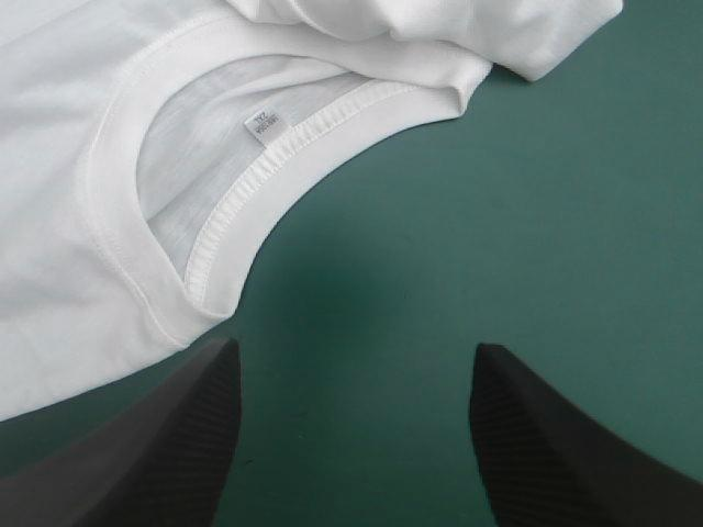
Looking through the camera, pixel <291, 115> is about 23.7 cm away.
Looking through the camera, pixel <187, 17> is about 23.8 cm away.
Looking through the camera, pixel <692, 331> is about 26.5 cm away.
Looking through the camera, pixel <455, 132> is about 25.5 cm away.
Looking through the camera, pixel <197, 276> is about 23.4 cm away.
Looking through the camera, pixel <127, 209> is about 23.1 cm away.
